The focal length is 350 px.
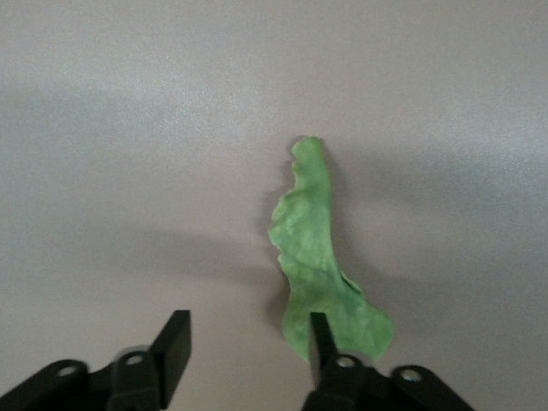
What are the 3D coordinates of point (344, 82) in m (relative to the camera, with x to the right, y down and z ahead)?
(0.041, -0.072, 0.207)

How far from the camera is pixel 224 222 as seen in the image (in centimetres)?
22.9

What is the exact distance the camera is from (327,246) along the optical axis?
0.662 feet

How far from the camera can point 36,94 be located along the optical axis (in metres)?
0.22

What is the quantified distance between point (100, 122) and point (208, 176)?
0.08m

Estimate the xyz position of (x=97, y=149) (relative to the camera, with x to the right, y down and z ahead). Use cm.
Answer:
(-11.6, -3.7, 22.8)

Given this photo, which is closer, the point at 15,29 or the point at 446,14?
the point at 446,14

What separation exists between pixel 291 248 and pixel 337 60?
0.11 m

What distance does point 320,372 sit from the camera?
0.405ft

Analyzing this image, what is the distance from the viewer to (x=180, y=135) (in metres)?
0.22

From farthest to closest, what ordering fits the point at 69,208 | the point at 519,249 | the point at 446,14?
1. the point at 69,208
2. the point at 519,249
3. the point at 446,14

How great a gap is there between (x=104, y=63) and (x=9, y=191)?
0.370 feet

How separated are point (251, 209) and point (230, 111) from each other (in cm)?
6.2

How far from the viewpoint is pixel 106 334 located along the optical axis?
0.25 m

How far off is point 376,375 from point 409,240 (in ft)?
0.40

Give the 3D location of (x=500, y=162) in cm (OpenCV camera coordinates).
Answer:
(13.4, -2.6, 20.7)

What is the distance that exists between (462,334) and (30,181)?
30.8cm

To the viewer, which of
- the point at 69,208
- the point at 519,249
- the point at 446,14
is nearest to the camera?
the point at 446,14

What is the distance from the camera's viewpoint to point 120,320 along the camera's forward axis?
25.0cm

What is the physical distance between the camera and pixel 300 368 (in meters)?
0.24

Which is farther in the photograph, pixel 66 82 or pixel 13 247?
pixel 13 247

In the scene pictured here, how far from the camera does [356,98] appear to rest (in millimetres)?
208
